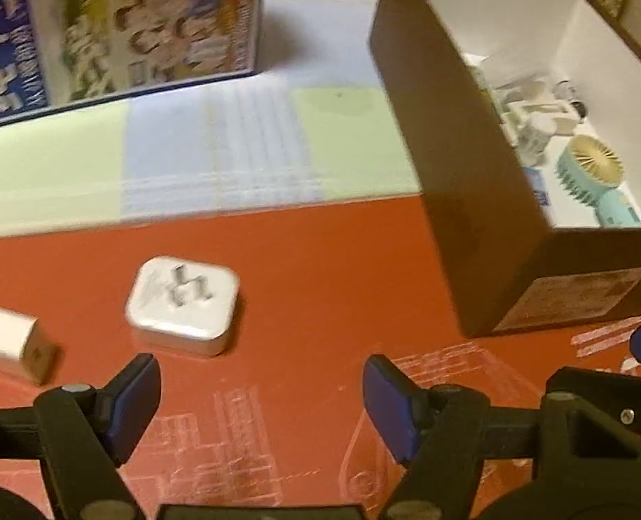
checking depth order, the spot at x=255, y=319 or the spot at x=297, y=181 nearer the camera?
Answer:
The spot at x=255, y=319
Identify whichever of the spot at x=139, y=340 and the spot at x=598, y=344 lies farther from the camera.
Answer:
The spot at x=598, y=344
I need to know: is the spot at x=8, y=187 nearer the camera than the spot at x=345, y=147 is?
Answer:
Yes
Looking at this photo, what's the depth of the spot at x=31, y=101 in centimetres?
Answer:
Approximately 36.6 cm
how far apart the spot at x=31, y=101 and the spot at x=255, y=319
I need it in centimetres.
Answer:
Approximately 26.0 cm
